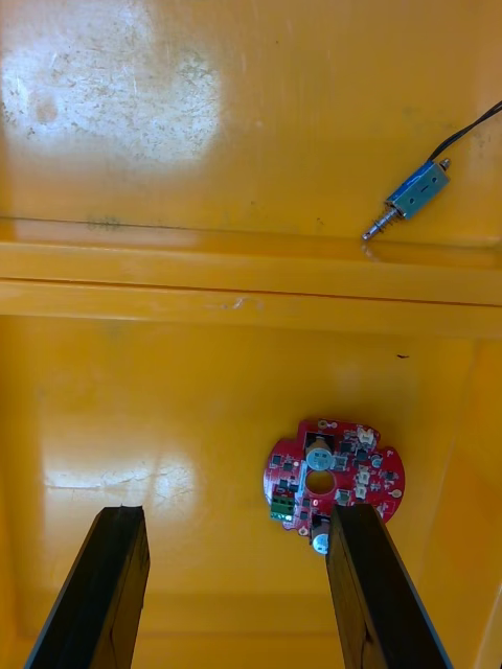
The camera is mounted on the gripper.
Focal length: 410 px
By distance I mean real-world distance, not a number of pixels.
(1) How distant is the point at (449, 252) from the point at (214, 345)? Use a full sentence.
Solution: The point at (449, 252) lies at a distance from the point at (214, 345) of about 145 millimeters.
(2) The point at (450, 591) further away than the point at (449, 252)? (yes/no)
Solution: Yes
(3) Find the distance between the point at (323, 664) and the point at (471, 644). Use a full sentence.
Solution: The straight-line distance between the point at (323, 664) and the point at (471, 644) is 121 millimeters.
